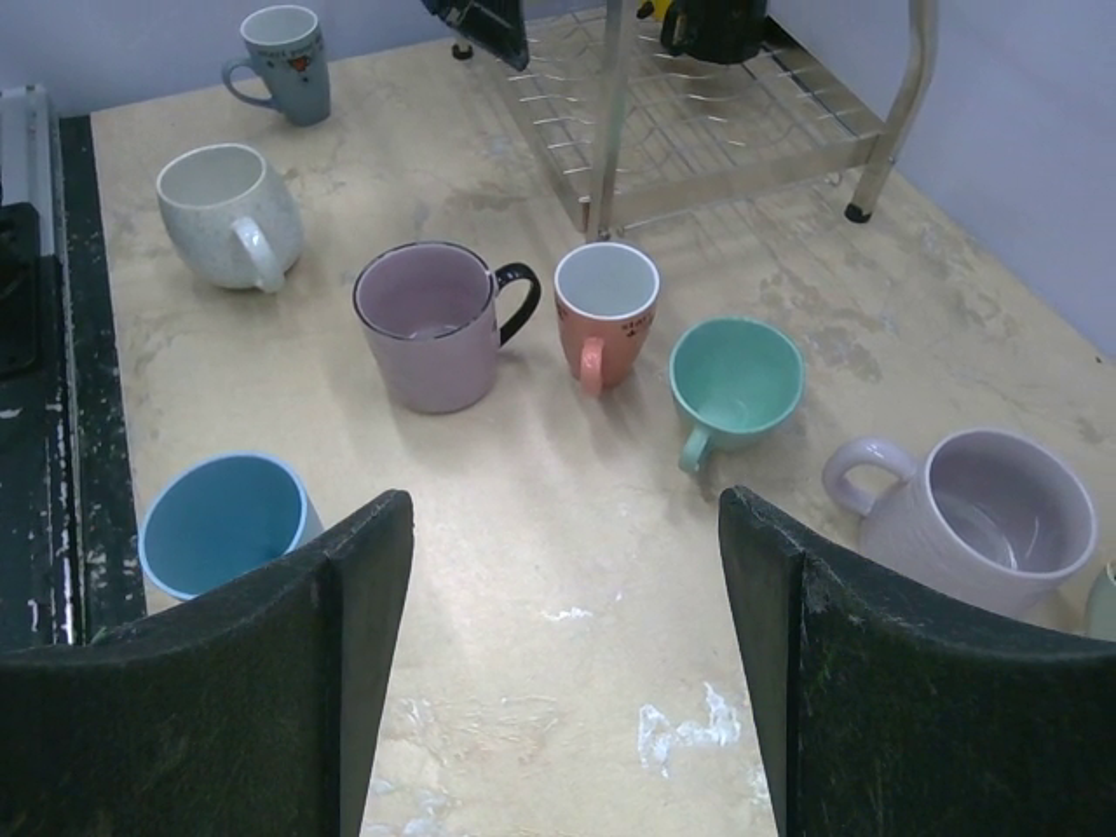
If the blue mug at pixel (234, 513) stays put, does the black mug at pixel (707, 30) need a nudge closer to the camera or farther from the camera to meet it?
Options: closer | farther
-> closer
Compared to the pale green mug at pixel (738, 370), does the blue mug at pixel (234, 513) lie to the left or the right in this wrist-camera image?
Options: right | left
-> left
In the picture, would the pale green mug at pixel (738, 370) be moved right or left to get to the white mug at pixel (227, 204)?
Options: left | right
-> left
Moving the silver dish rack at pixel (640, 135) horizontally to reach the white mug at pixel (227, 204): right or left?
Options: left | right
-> left
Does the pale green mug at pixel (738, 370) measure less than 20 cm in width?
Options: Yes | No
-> Yes
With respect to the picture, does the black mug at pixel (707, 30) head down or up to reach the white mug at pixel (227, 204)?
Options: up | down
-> down
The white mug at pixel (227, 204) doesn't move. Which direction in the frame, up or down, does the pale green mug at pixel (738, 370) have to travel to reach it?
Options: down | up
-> up
